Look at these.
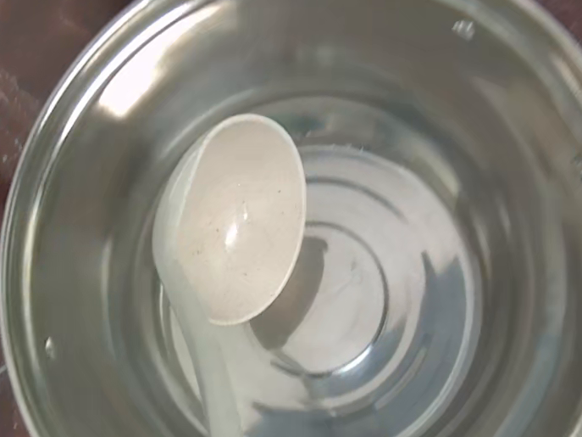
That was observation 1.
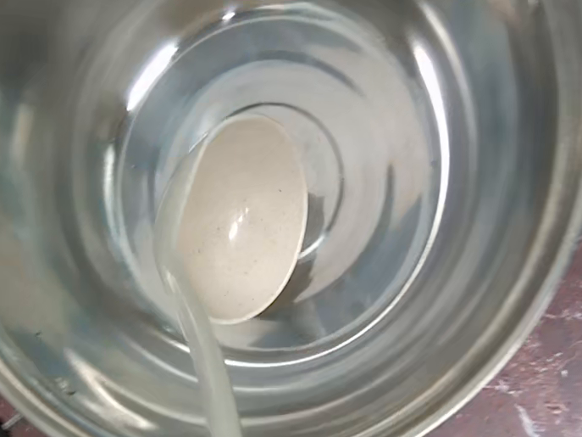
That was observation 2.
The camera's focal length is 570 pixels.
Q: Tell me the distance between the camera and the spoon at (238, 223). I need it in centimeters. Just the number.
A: 26.1
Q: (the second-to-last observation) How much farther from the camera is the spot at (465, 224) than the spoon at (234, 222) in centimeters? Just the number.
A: 7.4
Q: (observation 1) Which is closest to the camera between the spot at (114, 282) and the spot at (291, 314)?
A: spot at (114, 282)
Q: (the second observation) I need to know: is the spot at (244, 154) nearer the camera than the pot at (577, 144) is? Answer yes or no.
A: no
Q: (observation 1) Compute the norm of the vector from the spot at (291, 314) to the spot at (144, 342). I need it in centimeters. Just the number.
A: 8.9
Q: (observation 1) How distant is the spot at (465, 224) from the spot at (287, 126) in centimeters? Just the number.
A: 11.3
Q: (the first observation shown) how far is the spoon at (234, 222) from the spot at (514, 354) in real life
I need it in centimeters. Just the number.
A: 14.6
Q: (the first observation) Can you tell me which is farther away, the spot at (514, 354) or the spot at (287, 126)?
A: spot at (287, 126)
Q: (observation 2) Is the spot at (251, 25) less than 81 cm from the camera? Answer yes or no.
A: yes
